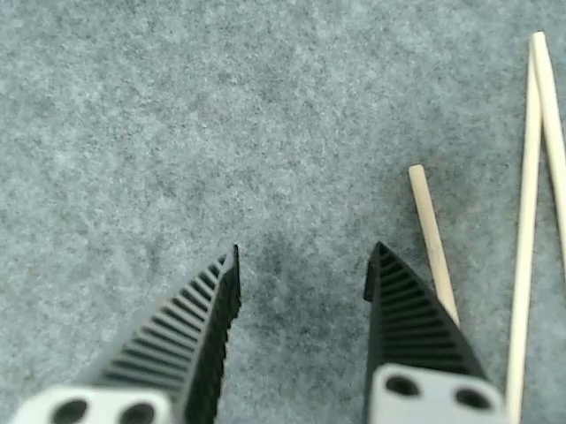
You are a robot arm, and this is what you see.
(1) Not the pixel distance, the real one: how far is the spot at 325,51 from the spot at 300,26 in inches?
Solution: 0.6 inches
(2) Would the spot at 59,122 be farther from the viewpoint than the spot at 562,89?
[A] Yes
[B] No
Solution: B
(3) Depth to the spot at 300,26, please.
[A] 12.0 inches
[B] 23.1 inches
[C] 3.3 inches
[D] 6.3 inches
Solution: D
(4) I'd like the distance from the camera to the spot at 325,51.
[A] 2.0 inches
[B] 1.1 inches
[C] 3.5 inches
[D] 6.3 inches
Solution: D
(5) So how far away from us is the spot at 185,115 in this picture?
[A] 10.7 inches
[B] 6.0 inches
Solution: B
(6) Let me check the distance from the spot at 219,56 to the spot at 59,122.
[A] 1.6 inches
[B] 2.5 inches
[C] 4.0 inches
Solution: B
